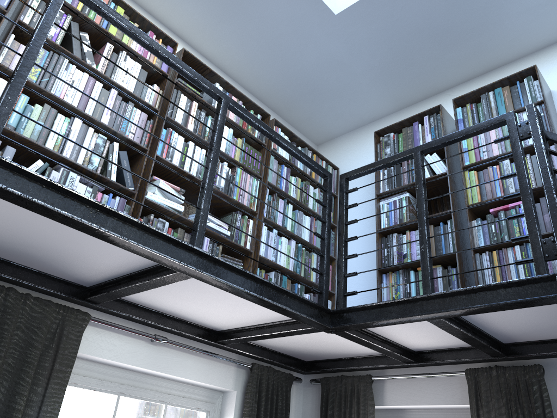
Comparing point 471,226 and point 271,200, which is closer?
point 471,226

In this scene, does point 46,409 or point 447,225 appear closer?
point 46,409

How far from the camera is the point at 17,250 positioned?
6.86 ft

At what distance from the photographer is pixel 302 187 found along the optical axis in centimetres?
379

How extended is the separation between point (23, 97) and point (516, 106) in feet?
9.29

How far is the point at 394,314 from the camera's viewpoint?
7.39 ft

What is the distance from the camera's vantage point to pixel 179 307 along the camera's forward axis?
2.63 metres

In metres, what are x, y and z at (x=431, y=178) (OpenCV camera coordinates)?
(1.03, -0.08, 3.23)

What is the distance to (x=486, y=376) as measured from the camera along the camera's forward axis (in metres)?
2.64

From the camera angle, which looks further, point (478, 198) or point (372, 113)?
point (372, 113)

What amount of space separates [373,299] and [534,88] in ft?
5.75

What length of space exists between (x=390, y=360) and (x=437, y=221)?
3.12 ft

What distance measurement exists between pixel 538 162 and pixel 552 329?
0.88m

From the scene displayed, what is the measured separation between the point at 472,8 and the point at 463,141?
2.89 feet

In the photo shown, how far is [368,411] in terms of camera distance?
302 cm

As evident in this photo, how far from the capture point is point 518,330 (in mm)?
2445

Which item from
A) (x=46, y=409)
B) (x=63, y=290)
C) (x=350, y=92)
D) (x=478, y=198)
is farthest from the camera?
(x=350, y=92)

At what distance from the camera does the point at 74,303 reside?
245 centimetres

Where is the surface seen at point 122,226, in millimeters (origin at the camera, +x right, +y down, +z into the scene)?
(-561, 131, 1730)

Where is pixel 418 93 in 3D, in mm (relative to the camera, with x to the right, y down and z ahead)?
(1137, -781, 3912)

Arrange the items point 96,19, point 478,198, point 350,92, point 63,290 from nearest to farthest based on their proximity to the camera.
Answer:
point 63,290 < point 96,19 < point 478,198 < point 350,92

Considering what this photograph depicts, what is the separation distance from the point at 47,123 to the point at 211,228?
3.60 ft

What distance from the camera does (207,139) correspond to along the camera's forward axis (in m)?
3.15
